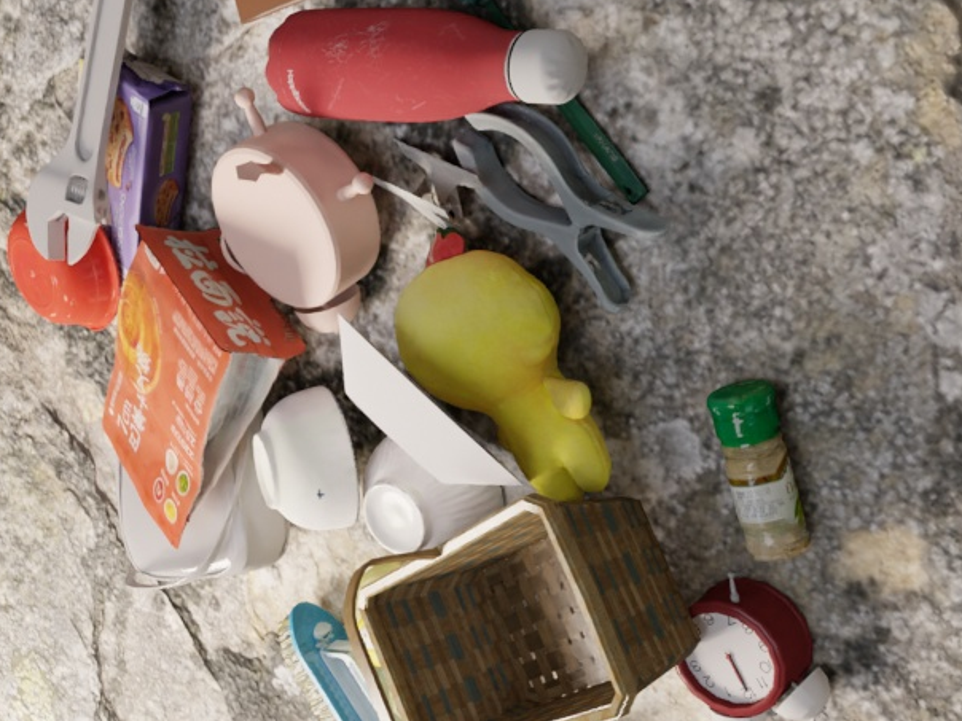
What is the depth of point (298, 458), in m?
1.108
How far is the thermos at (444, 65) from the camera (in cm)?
94.4
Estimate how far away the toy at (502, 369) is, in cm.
99.2
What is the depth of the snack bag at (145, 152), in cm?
119.6
